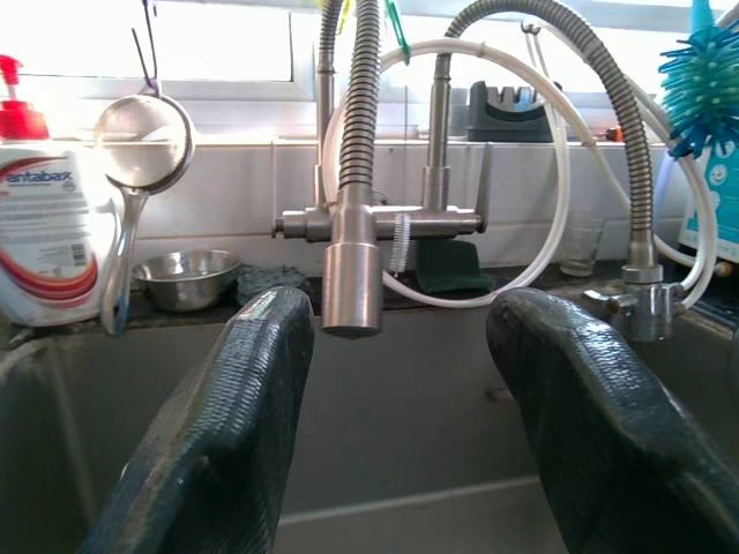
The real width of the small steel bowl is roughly 7.4 cm.
